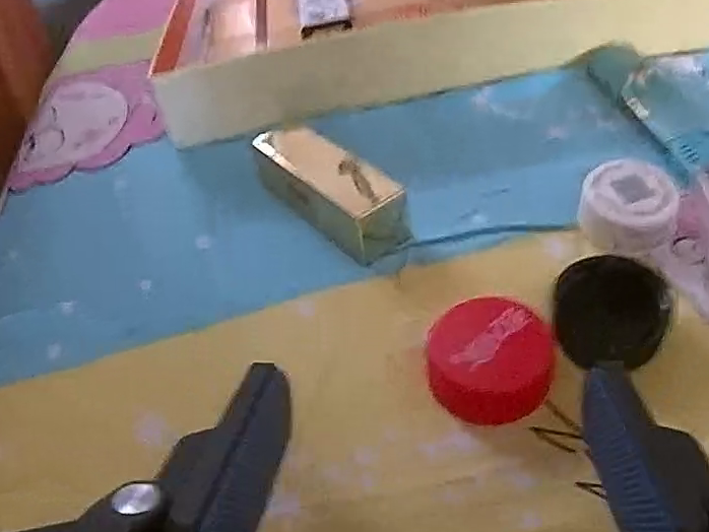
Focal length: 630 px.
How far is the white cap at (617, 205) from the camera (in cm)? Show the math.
Physical size ≈ 2.8 cm
Opposite edges: (581, 200), (677, 214)
Size in pixels = √((677 - 581)² + (214 - 200)²) = 97 px
Depth = focal length × physical size / size in pixels = 630 × 2.8 / 97 = 18.2 cm
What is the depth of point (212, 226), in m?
0.194
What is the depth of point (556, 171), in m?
0.202
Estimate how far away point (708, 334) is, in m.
0.147
